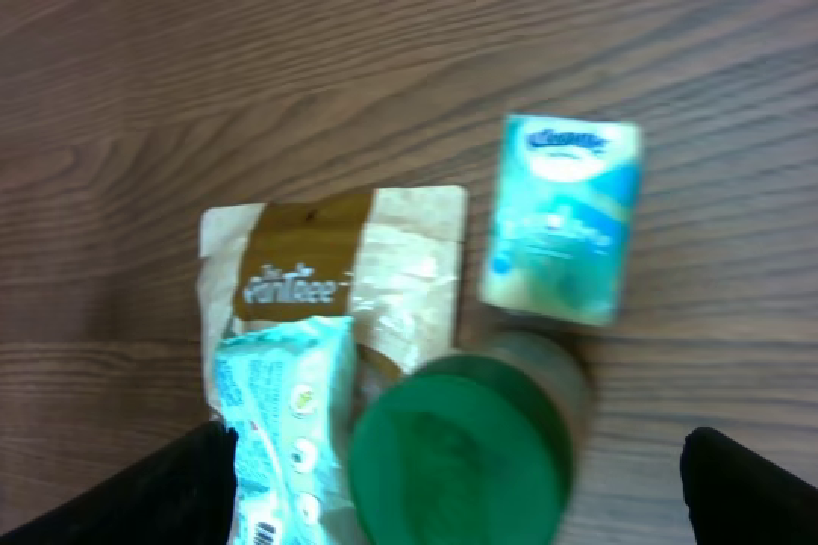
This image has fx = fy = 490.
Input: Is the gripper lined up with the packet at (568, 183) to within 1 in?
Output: no
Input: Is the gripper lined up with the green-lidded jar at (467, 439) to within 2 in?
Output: yes
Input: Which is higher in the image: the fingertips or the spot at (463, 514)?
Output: the fingertips
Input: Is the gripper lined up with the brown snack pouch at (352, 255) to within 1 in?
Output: no
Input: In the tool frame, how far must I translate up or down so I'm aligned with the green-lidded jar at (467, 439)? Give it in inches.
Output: 1 in down
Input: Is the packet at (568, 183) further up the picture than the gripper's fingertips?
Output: yes
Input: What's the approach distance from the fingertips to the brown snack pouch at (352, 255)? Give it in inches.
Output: 5 in
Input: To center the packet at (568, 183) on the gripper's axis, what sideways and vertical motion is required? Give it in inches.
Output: 1 in right; 1 in up
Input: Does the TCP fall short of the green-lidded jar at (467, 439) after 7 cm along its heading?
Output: no
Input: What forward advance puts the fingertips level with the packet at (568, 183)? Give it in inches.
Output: 4 in
